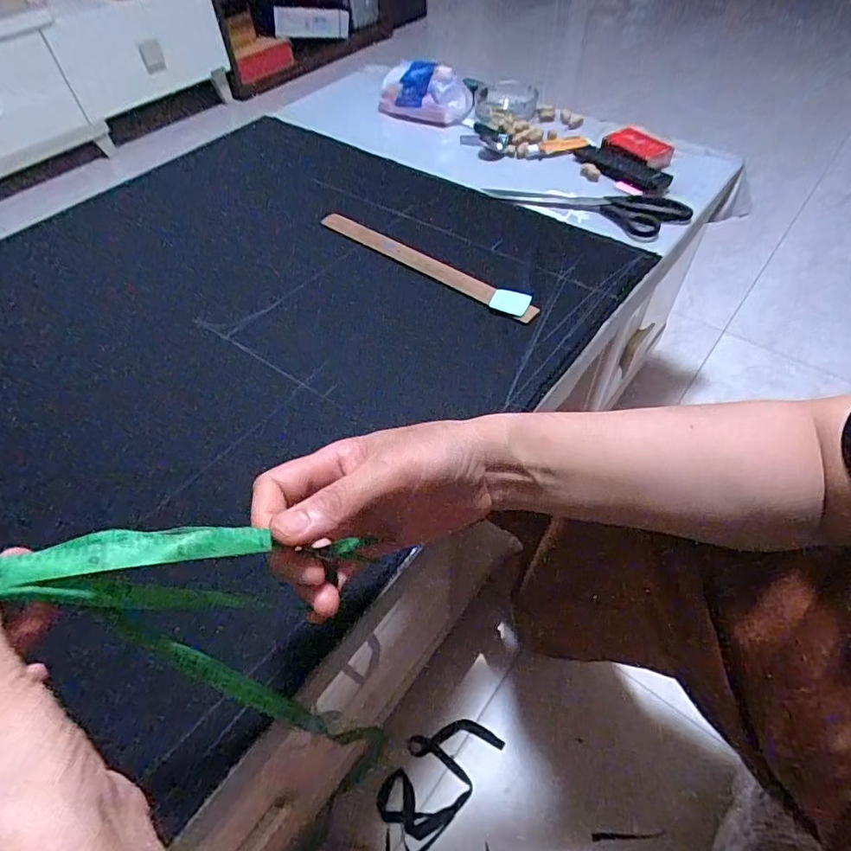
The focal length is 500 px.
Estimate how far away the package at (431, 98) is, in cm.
77.8
